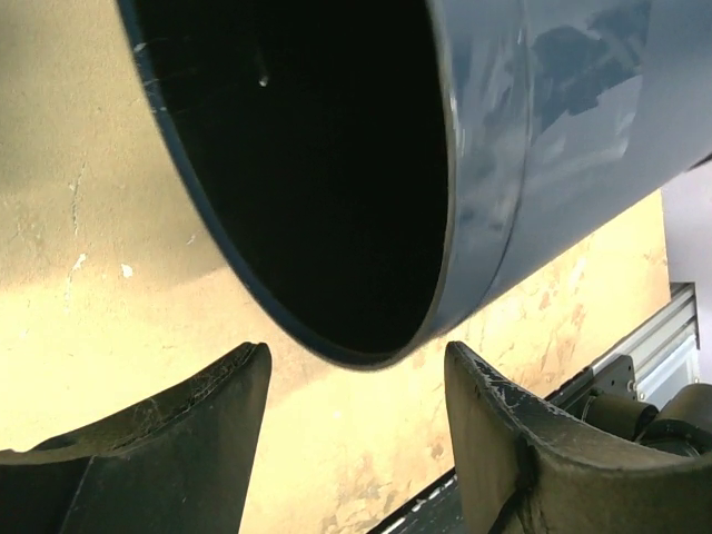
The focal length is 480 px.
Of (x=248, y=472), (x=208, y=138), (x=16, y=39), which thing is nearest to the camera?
(x=248, y=472)

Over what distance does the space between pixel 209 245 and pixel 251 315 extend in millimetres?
50

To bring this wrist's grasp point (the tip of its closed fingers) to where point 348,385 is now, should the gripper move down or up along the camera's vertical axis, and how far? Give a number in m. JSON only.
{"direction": "down", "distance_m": 0.058}

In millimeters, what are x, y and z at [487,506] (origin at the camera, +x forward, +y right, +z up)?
(89, 25, -45)

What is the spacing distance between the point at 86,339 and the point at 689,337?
2.400ft

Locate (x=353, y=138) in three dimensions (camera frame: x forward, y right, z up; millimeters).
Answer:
(204, -1, 54)

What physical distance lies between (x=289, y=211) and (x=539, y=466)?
149 mm

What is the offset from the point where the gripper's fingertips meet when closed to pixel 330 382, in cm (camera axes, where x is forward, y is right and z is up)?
(18.1, -1.7, -5.4)

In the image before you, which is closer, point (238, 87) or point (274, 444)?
point (238, 87)

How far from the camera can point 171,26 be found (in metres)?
0.171

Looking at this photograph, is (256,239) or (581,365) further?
(581,365)

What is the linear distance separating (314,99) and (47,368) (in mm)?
183

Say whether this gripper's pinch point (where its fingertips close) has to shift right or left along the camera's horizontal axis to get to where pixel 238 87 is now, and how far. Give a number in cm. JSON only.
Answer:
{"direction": "left", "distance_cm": 4.5}

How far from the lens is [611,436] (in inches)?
2.95

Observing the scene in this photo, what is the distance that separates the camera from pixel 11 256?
23.0 cm

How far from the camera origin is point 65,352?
0.243 meters

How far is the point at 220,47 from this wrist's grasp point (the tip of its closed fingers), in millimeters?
123

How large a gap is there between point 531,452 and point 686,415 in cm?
42.6

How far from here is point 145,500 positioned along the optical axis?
70 millimetres

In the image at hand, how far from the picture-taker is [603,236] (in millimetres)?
522

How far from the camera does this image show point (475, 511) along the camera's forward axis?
0.325ft

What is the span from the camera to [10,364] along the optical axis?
0.757 ft

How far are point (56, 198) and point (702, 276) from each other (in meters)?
0.749

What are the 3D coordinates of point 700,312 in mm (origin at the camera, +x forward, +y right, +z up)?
(653, 492, -64)

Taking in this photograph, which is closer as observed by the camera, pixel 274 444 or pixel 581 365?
pixel 274 444

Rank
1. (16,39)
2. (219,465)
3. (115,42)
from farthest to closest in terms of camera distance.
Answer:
1. (115,42)
2. (16,39)
3. (219,465)

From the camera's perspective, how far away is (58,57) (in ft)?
0.782
